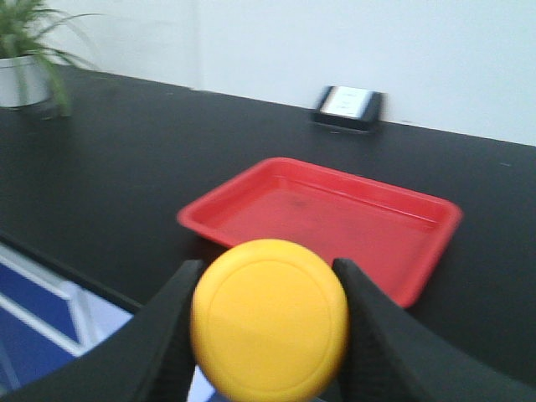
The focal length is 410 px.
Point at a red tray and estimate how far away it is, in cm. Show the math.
Location: (395, 230)
Opposite edges: (222, 184), (438, 258)
Size in pixels = sqrt((438 - 222)^2 + (258 - 184)^2) = 228 px
Actual size ≈ 33.4 cm
Distance from the camera = focal length * actual size / size in pixels = 410 * 33.4 / 228 = 60.1 cm
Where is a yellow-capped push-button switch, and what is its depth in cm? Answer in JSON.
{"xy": [270, 310], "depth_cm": 10.1}
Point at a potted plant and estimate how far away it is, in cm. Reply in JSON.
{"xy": [30, 79], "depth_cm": 113.3}
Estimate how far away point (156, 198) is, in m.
0.692
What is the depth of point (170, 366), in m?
0.080
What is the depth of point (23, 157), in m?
0.851
